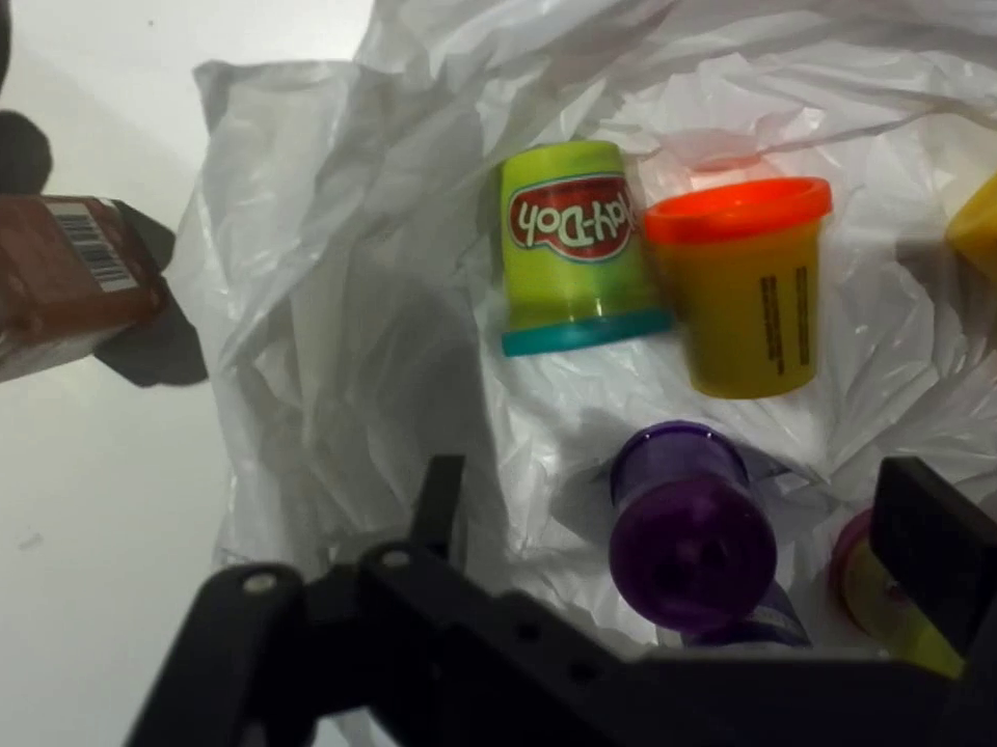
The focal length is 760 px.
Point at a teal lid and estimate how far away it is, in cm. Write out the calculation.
Position in the image: (597, 330)
Edge pixels: (503, 347), (670, 318)
Span in pixels = √((670 - 503)² + (347 - 318)²) = 169 px
Physical span ≈ 4.7 cm
Depth = focal length × physical span / span in pixels = 760 × 4.7 / 169 = 21.1 cm
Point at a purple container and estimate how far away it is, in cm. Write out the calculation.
Position in the image: (690, 541)
Edge pixels: (615, 527), (770, 527)
Span in pixels = 770 - 615 = 155 px
Physical span ≈ 4.1 cm
Depth = focal length × physical span / span in pixels = 760 × 4.1 / 155 = 20.1 cm
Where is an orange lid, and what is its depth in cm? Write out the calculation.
Position in the image: (722, 214)
Edge pixels: (645, 229), (830, 192)
Span in pixels = √((830 - 645)² + (229 - 192)²) = 189 px
Physical span ≈ 4.9 cm
Depth = focal length × physical span / span in pixels = 760 × 4.9 / 189 = 19.7 cm
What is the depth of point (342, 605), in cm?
11.2
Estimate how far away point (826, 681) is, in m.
0.09
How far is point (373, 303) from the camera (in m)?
0.23
